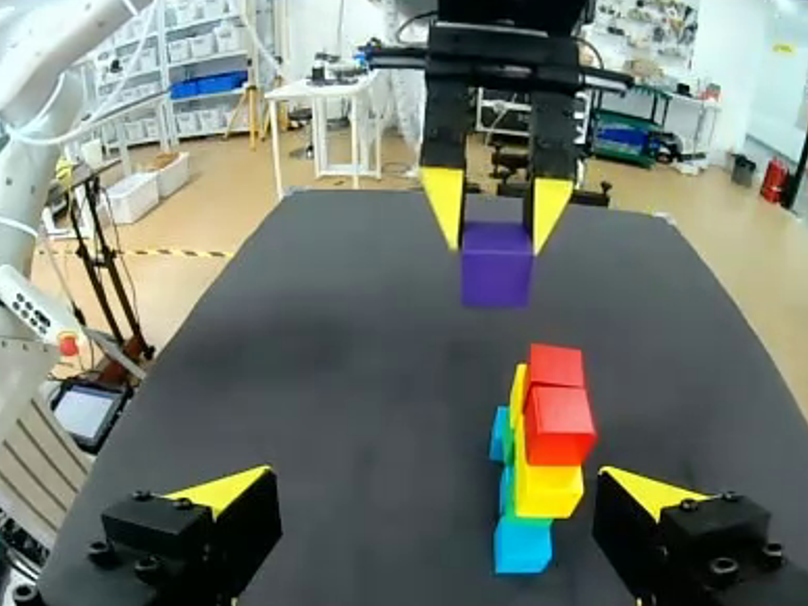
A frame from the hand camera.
1 cm wide hole, the purple cube near <496, 250> pass or not
no
Please report the distance between the lens and the yellow cube near <548, 492>. Give it in centimeters. Answer in a sentence.
The depth is 20.8 cm.
